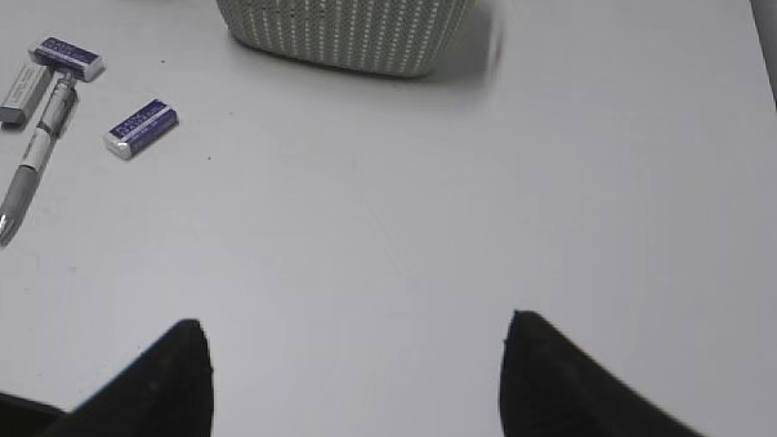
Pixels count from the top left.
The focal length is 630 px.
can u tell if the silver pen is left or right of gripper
left
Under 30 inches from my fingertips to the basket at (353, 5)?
yep
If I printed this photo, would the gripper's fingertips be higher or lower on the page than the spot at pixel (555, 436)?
higher
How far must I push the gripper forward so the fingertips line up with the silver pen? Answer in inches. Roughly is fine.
~12 inches
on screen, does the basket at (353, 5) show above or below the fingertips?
above
